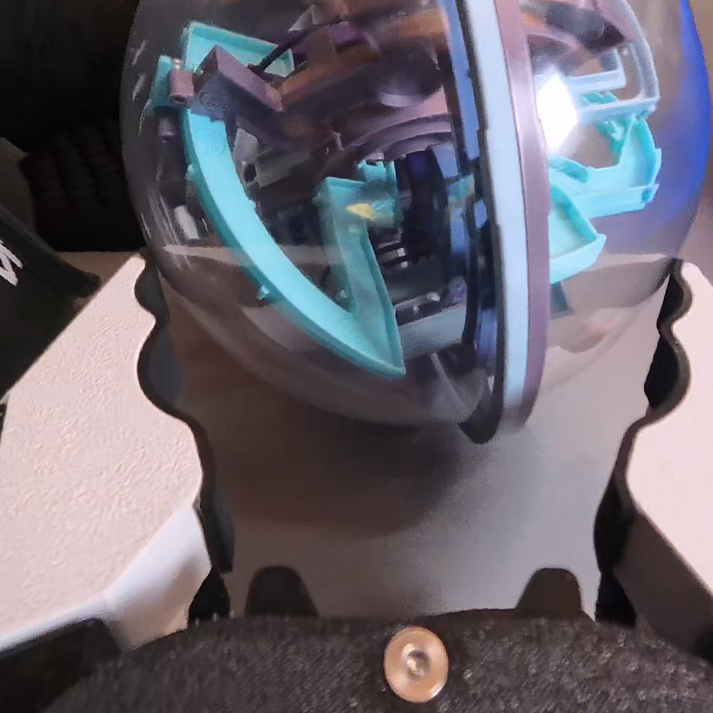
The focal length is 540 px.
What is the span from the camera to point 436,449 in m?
0.193

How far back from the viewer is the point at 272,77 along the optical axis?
0.104 metres

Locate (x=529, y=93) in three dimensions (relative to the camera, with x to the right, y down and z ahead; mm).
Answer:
(28, -42, 77)

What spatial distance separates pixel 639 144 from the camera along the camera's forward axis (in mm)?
96

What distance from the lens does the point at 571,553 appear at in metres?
0.162

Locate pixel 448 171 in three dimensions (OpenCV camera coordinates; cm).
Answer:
(1.8, -3.4, 9.3)

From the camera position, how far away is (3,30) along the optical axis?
12.85 inches

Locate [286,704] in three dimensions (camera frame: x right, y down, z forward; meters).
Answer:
(-0.005, 0.030, 0.052)

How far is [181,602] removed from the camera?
0.247 ft

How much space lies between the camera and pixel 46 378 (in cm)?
9.5

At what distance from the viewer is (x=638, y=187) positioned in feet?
0.325

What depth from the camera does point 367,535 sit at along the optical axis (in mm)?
183
